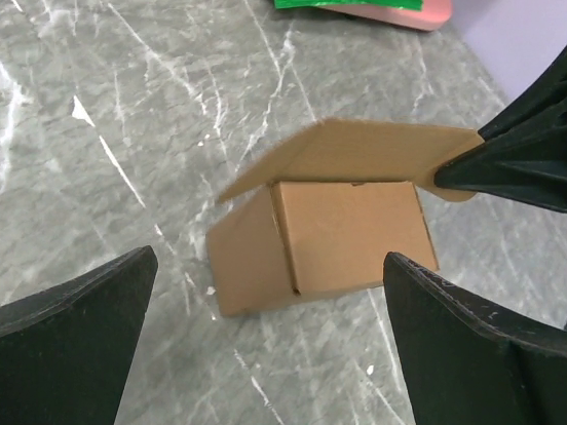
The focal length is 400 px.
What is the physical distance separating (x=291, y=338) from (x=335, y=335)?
4.0 centimetres

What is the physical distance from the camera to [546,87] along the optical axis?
209 mm

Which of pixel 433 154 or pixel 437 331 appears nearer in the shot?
pixel 437 331

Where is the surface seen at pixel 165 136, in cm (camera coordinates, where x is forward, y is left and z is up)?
(31.7, 9.3, 6.0)

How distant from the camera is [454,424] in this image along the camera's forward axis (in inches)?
3.43

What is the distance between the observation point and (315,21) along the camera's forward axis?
47.4cm

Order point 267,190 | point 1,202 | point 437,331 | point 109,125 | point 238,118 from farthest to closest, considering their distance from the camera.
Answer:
point 238,118 → point 109,125 → point 1,202 → point 267,190 → point 437,331

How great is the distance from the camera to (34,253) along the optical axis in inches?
9.52

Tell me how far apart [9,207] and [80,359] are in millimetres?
194

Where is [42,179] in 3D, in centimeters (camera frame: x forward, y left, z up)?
(26.1, 15.8, 2.2)

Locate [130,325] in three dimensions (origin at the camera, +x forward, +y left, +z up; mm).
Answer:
(128, 49, -36)

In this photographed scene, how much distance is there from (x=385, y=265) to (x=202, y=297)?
0.167 m

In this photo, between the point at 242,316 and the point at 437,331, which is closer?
the point at 437,331

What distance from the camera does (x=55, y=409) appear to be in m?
0.087

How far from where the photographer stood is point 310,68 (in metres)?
0.433

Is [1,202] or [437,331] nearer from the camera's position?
[437,331]

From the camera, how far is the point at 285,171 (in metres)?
0.200

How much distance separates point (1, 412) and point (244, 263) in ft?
0.564

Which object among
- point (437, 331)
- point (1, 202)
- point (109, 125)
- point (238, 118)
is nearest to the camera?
point (437, 331)

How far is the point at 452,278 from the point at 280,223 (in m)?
0.268

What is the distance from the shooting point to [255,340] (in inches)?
11.17

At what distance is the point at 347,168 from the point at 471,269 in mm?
279

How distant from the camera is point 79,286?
10.3 centimetres
